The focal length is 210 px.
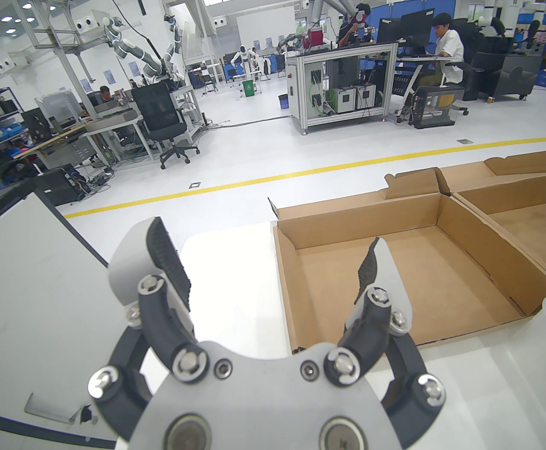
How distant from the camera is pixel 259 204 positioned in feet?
6.246

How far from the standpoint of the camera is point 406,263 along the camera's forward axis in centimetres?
33.7

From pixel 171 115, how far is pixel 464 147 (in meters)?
3.703

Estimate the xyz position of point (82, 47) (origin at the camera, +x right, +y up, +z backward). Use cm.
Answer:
(-331.5, 325.7, -324.1)

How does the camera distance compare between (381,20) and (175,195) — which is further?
(381,20)

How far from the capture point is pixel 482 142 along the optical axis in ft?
6.814

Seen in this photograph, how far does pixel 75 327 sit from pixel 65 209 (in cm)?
323.6

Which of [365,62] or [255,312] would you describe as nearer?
[255,312]

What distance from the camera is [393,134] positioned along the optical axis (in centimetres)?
253.1

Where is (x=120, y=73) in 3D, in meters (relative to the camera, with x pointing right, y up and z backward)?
(-2.912, 3.096, -3.819)

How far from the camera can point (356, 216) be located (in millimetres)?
381

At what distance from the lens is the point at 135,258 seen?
3.41 inches

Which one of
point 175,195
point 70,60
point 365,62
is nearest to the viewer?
point 175,195

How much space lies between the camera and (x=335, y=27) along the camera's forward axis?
3.443 meters

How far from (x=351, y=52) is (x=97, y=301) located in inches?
135.19

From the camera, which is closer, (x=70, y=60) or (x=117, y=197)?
(x=117, y=197)

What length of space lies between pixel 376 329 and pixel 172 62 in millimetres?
5168

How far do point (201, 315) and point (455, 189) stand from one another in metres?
0.519

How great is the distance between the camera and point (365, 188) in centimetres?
180.8

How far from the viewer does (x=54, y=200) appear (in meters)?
2.763

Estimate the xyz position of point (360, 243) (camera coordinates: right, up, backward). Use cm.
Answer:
(18.1, -2.9, -38.9)

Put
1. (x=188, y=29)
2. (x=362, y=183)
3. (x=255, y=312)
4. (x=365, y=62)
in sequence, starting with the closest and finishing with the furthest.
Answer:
(x=255, y=312), (x=362, y=183), (x=365, y=62), (x=188, y=29)

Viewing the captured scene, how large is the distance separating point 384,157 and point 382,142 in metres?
0.387
